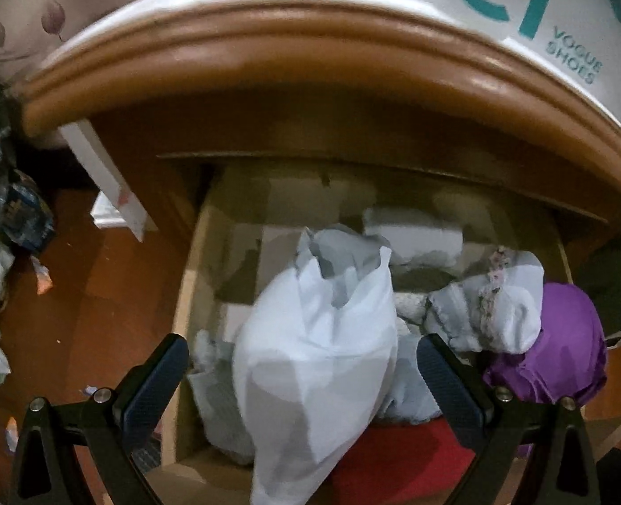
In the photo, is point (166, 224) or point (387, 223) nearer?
point (166, 224)

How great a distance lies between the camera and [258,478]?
9.5 cm

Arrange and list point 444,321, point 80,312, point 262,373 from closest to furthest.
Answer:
point 262,373 → point 444,321 → point 80,312

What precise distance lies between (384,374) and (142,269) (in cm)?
56.6

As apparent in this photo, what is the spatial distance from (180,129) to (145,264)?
518mm

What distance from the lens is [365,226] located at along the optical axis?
0.813ft

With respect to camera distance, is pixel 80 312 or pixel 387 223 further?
pixel 80 312

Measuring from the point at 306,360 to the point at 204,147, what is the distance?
0.369ft

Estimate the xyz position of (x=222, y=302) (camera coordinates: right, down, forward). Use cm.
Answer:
(-7.7, 4.4, 23.1)

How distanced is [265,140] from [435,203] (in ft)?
0.816

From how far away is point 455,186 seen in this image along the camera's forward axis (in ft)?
1.020

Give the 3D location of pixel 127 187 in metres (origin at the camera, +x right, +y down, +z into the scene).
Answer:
(-0.163, -0.059, 0.202)

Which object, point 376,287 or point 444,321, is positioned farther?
point 444,321

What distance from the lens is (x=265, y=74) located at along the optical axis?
2.48 inches

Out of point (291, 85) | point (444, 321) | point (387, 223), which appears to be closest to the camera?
point (291, 85)

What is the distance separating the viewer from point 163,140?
11.6 cm

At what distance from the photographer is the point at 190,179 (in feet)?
0.602

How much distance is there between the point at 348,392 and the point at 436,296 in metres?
0.108

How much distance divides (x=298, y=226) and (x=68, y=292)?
63.0 centimetres

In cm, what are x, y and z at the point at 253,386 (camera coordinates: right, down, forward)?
(-2.6, 6.2, 11.5)

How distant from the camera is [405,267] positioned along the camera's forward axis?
0.747 ft

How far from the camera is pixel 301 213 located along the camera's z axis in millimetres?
285

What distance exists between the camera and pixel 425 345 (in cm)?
9.7
